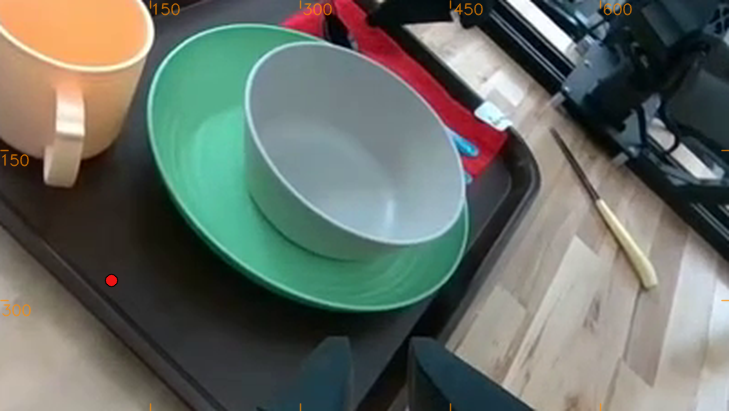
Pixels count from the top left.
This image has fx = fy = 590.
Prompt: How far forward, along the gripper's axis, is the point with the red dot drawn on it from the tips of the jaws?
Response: ~22.4 cm

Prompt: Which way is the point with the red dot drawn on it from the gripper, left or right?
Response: Left

